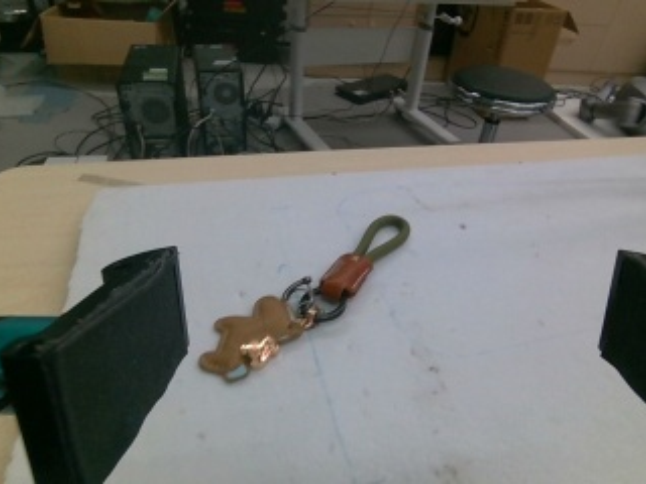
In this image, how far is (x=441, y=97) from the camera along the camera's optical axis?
2.377 meters

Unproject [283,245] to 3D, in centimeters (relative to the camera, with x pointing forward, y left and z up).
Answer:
(30.6, 2.7, -0.2)

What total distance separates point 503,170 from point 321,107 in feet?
6.064

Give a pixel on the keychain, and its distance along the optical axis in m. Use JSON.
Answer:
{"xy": [307, 297], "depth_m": 0.259}

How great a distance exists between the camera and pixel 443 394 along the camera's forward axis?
0.220m

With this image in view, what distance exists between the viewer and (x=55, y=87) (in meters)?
2.136

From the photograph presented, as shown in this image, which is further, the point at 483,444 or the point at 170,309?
the point at 483,444

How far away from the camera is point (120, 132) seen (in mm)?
1823

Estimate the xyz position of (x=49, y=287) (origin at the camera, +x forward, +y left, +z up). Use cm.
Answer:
(28.5, 17.3, -2.9)

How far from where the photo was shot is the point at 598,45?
8.762 ft

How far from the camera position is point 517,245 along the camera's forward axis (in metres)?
0.325

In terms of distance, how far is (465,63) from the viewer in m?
2.371

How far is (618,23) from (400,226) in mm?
3191

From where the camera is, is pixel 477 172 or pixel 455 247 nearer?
pixel 455 247

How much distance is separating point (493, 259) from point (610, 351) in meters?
0.231

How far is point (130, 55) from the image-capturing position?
1499mm

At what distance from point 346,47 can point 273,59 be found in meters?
0.859

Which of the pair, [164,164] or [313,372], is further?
[164,164]
